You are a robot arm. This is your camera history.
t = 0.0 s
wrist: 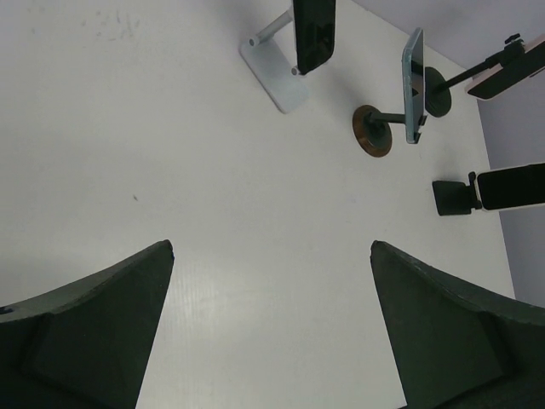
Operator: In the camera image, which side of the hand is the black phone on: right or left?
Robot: right
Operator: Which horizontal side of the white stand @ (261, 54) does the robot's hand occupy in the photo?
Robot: right
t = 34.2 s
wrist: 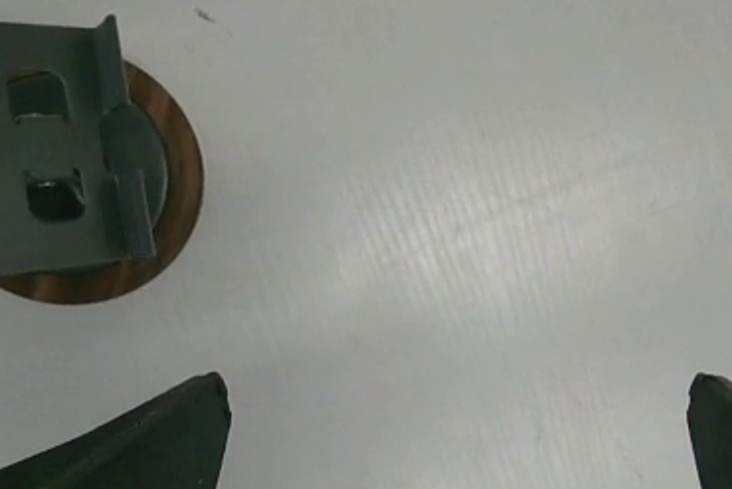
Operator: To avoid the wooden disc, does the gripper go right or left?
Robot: right
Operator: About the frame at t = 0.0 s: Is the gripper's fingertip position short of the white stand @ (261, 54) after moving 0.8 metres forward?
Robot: no
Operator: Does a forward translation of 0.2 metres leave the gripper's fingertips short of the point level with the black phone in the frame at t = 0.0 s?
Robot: yes
